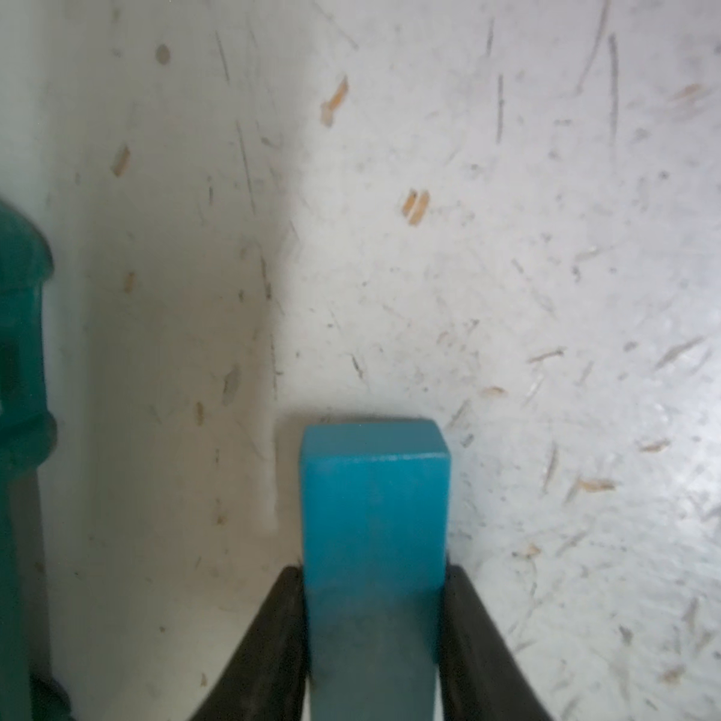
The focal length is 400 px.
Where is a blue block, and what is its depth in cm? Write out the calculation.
Position in the image: (372, 469)
Opposite edges: (304, 571), (444, 571)
Apparent size = 444 - 304 = 140 px
Physical size ≈ 2.8 cm
Distance = focal length × physical size / apparent size = 400 × 2.8 / 140 = 8.0 cm
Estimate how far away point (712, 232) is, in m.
0.069
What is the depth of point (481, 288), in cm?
8.1
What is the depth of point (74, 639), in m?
0.147
